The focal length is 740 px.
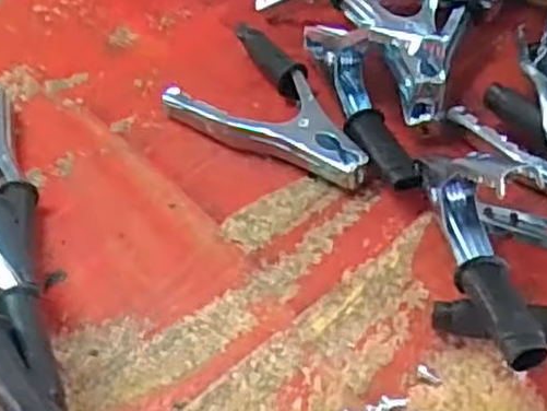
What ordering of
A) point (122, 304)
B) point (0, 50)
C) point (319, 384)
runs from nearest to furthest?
1. point (319, 384)
2. point (122, 304)
3. point (0, 50)

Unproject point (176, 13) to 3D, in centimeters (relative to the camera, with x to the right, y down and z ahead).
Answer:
(-7.1, -14.1, 54.8)

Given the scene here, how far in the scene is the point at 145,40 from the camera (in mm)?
533

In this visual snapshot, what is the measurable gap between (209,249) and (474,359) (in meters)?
0.151

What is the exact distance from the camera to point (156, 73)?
0.512m

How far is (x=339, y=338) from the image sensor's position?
1.199 ft

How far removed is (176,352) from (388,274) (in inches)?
4.54

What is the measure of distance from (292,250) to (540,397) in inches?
5.67

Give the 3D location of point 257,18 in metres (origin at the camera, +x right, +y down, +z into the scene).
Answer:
(-0.012, -0.134, 0.534)

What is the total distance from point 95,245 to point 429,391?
0.199m

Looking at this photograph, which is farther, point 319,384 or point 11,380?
point 319,384

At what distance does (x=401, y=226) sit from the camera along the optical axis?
0.405 metres

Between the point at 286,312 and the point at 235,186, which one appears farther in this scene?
the point at 235,186

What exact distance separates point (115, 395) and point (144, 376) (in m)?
0.016

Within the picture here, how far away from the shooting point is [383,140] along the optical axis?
0.423 meters

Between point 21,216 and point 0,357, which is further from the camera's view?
point 21,216

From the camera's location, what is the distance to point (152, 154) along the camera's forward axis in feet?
1.516

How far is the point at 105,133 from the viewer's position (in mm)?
478

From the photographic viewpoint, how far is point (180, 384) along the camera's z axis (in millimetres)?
361

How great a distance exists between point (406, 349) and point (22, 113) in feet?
0.987

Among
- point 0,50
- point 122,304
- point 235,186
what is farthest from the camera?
point 0,50

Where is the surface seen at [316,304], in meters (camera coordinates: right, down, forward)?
(0.022, 0.050, 0.380)

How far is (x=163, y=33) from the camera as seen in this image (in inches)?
21.14
